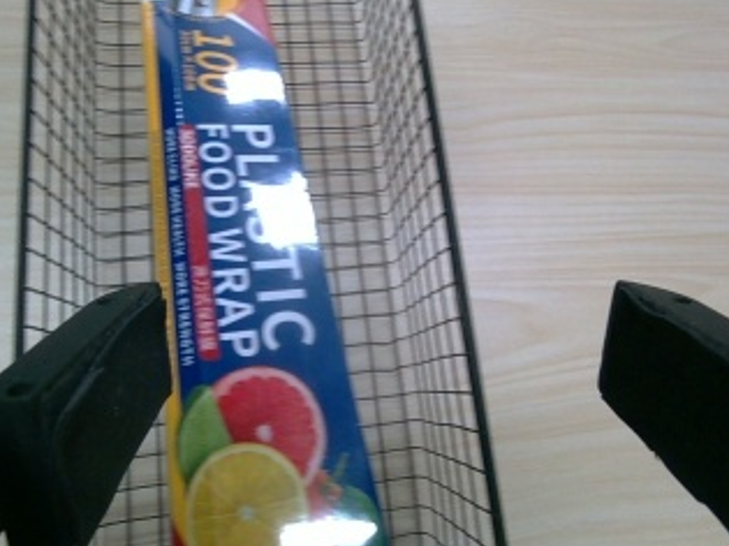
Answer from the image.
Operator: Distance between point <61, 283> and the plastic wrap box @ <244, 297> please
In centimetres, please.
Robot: about 13.5 cm
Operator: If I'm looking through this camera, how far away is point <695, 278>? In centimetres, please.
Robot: about 30.1 cm
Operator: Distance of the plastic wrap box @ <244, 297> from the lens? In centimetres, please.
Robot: about 14.1 cm
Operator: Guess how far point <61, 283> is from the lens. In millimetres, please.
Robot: about 224 mm
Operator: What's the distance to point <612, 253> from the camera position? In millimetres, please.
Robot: about 293 mm
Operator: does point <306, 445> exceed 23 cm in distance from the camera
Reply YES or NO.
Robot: NO
